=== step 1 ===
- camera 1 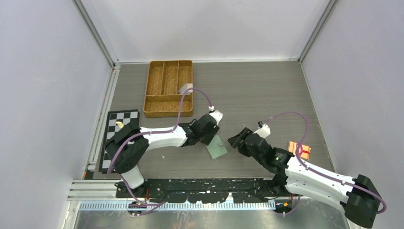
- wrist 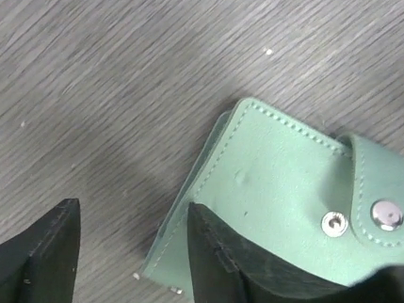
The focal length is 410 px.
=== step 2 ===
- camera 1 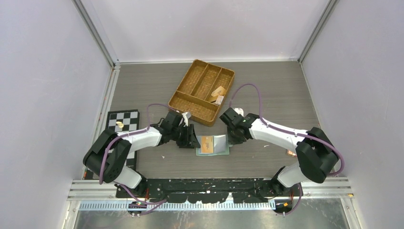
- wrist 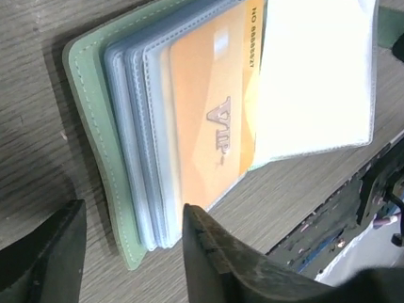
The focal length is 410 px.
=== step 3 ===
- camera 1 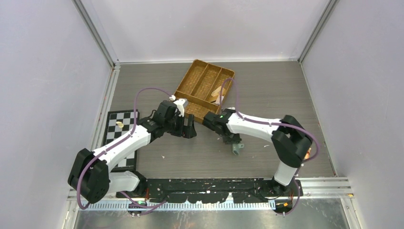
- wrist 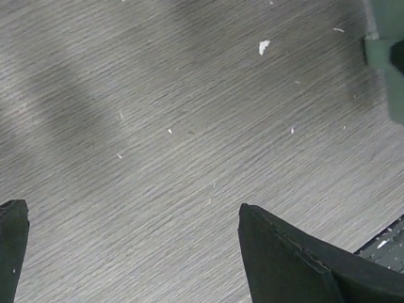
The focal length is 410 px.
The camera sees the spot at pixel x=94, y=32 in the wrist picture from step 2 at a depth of 0.12 meters.
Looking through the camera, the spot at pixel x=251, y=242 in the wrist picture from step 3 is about 0.14 meters away.
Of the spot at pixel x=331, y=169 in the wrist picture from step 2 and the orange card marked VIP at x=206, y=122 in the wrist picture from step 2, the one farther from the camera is the spot at pixel x=331, y=169 in the wrist picture from step 2.
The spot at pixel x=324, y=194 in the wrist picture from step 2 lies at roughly 0.34 meters from the camera.
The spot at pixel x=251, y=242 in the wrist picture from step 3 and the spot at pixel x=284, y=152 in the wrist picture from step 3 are 0.17 meters apart.
